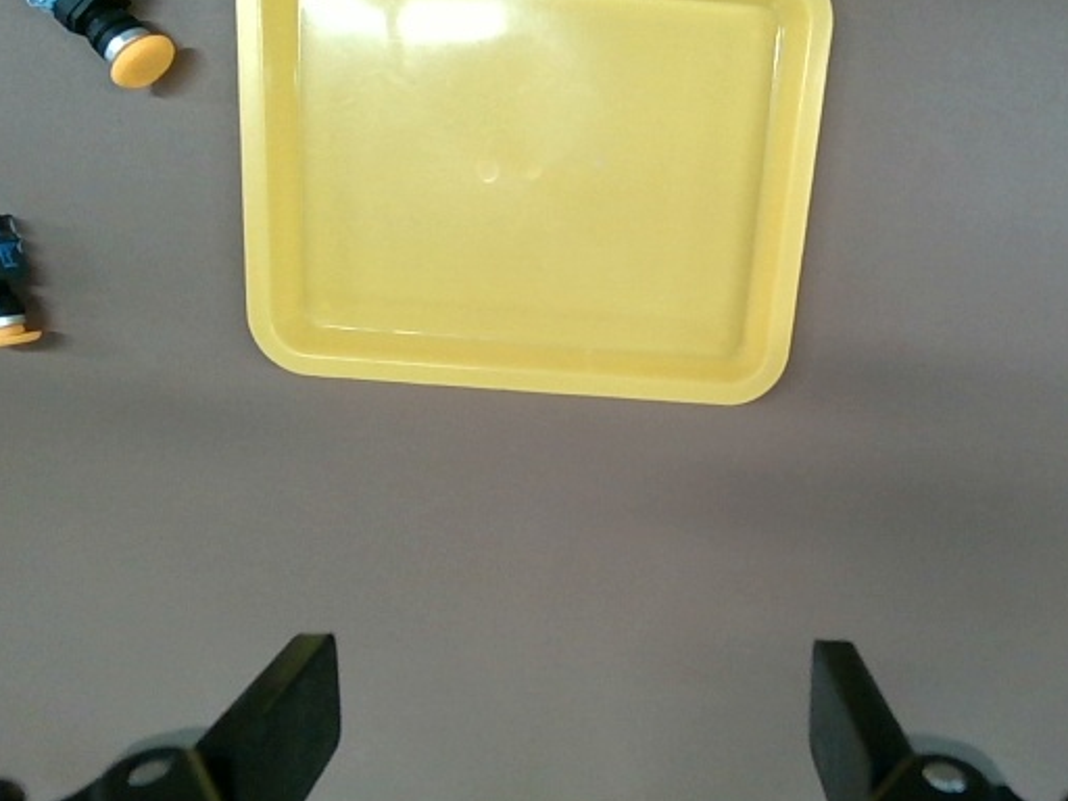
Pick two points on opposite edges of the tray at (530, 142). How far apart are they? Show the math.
Real span ≈ 33.2 cm
Edge pixels: (243, 134), (810, 187)
Apparent span = √((810 − 243)² + (187 − 134)²) = 569 px
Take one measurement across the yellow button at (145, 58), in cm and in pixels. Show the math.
Real span ≈ 3.7 cm
Edge pixels: (120, 84), (166, 38)
Apparent span = √((166 − 120)² + (84 − 38)²) = 65 px
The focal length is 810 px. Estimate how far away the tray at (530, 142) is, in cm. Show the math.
Depth = focal length × real span / apparent span = 810 × 33.2 / 569 = 47.3 cm
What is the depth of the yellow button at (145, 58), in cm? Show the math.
Depth = focal length × real span / apparent span = 810 × 3.7 / 65 = 46.1 cm
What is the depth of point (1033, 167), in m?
0.507
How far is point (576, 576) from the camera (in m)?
0.567
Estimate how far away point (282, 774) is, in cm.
12.6
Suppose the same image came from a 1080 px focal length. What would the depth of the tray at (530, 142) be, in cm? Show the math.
Depth = focal length × real span / apparent span = 1080 × 33.2 / 569 = 63.0 cm
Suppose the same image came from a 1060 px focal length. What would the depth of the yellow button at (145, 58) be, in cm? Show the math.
Depth = focal length × real span / apparent span = 1060 × 3.7 / 65 = 60.3 cm
